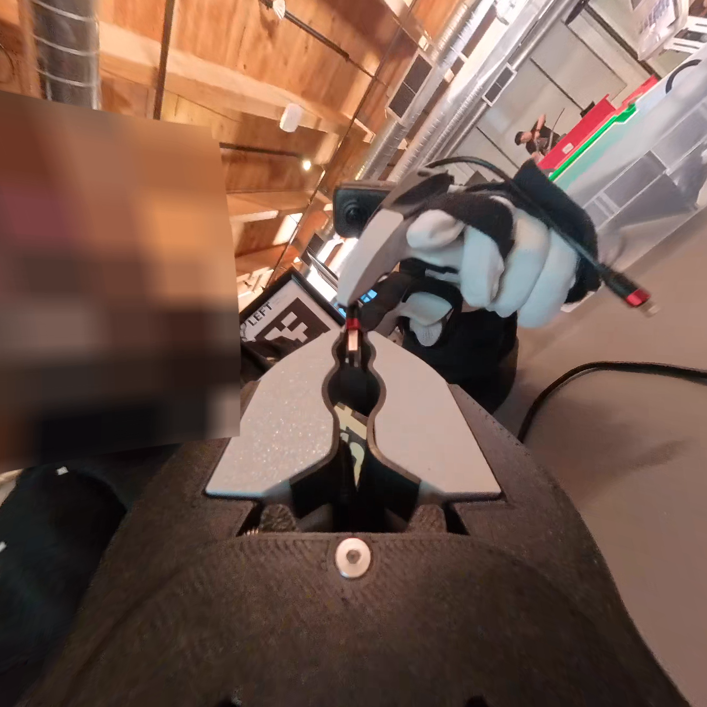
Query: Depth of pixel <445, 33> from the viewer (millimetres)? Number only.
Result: 3469
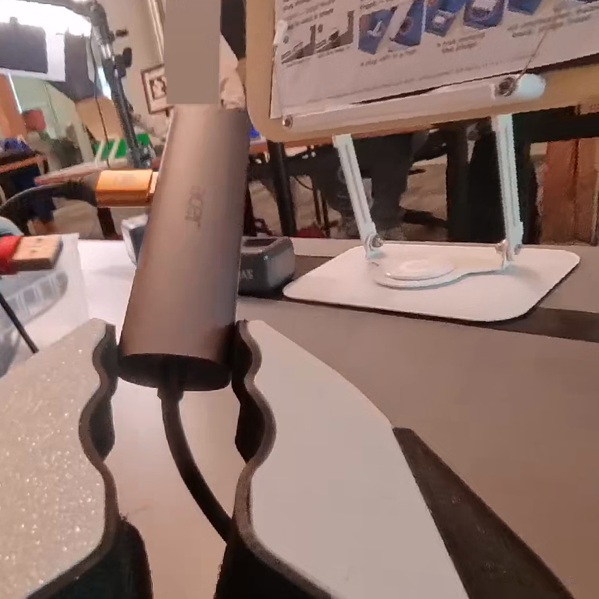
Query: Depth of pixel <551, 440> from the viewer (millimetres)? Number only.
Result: 319
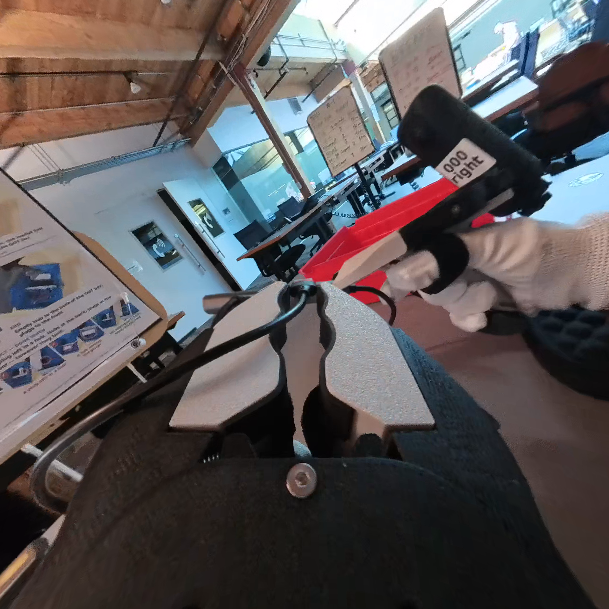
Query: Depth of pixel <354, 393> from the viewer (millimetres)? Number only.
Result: 70
